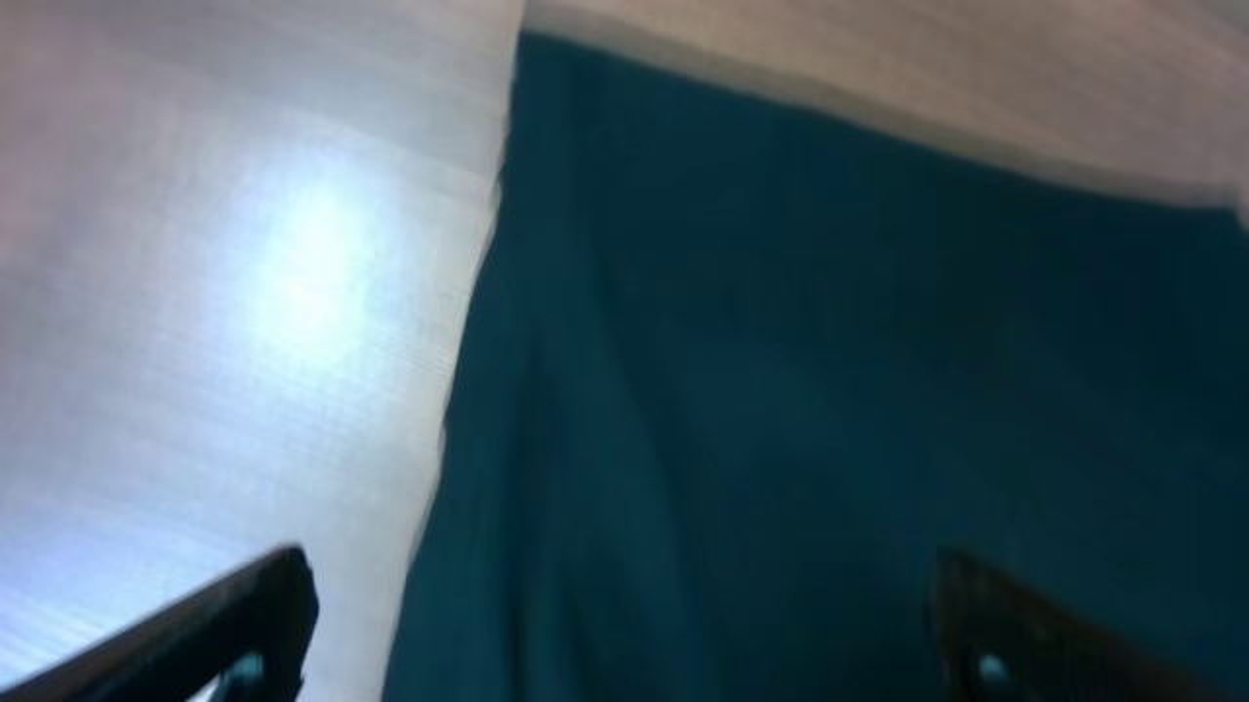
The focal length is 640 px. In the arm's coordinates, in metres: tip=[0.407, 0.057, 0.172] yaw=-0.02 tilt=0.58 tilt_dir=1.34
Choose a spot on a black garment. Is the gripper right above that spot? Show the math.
Black garment: pixel (844, 351)
Where the gripper would land: (564, 474)
Gap right in the picture ≈ 0.132 m
Gap up in the picture ≈ 0.057 m
Picture right, in the arm's axes = (cos(yaw), sin(yaw)) = (cos(-0.02), sin(-0.02)) = (1.000, -0.020)
Picture up, in the arm's axes = (-sin(yaw), cos(yaw)) = (0.020, 1.000)
Move = gap right · picture right + gap up · picture up = 0.132 · (1.000, -0.020) + 0.057 · (0.020, 1.000) = (0.133, 0.054) m
Goal = tip + move = (0.407, 0.057) + (0.133, 0.054) = (0.540, 0.111) m
Distance to move = √(0.133² + 0.054²) = 0.144 m
Lined up (within 0.02 m)? 0.144 ≥ 0.02, so no
